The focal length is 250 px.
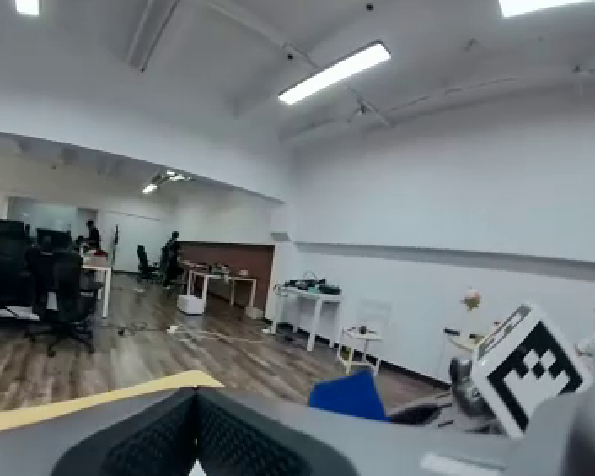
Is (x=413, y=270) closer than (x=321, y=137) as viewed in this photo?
Yes

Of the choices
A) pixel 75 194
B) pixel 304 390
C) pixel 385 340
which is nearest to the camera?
pixel 304 390

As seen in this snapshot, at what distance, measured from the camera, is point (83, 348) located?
161.2 centimetres

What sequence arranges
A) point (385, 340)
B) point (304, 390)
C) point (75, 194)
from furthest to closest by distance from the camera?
point (75, 194)
point (385, 340)
point (304, 390)

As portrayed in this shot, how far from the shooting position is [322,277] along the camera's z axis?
13.450 feet

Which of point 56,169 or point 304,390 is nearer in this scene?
point 304,390

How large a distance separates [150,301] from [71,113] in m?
3.466

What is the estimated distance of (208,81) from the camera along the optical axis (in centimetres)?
321.4

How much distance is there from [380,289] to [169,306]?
348.8 cm

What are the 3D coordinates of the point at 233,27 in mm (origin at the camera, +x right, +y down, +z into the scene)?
(-494, -2321, 2375)

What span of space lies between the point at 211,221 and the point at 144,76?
3.506 m

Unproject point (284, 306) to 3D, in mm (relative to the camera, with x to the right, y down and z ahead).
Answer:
(-198, 1184, 4438)

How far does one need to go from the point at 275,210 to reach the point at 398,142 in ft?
7.230

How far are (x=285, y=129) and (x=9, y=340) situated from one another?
4.762 meters

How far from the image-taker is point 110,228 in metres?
4.137

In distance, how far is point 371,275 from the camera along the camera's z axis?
12.034 feet

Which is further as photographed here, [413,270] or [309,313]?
[309,313]

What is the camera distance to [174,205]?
5083 mm

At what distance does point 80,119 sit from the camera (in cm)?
209.5

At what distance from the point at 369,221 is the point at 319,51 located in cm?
219.6

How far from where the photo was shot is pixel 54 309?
1339 millimetres

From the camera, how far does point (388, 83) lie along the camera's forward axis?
3099 millimetres

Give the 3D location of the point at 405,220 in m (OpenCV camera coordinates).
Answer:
(1.373, -0.230, 3.409)
